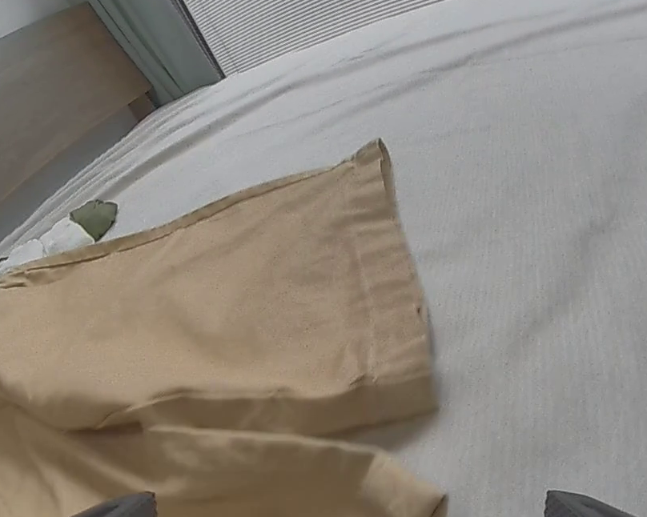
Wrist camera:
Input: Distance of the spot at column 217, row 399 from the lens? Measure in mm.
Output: 142 mm
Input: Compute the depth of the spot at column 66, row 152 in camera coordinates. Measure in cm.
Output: 113.2 cm
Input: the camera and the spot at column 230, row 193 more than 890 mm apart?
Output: no
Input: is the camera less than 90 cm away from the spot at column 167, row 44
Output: no
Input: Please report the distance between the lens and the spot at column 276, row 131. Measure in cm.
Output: 49.3 cm
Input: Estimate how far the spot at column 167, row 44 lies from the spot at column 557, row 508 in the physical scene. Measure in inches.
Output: 58.6 in
